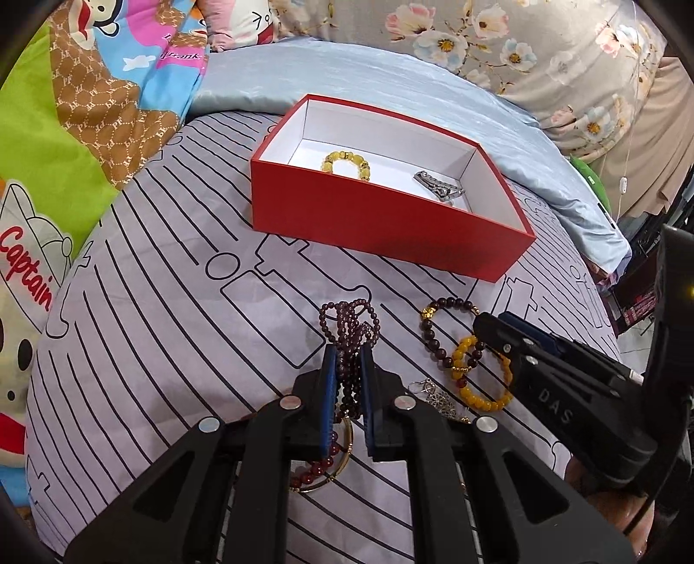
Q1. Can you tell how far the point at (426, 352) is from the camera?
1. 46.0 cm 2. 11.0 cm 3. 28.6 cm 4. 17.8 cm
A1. 4

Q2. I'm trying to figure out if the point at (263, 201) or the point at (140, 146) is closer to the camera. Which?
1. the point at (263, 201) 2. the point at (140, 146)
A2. 1

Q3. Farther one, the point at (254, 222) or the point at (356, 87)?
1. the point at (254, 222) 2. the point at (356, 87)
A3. 2

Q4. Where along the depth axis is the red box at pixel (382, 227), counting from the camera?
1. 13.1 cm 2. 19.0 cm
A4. 2

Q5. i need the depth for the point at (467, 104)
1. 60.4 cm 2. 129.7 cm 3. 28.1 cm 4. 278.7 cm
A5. 1

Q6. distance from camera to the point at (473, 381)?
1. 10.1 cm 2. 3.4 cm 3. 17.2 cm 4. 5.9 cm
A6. 3

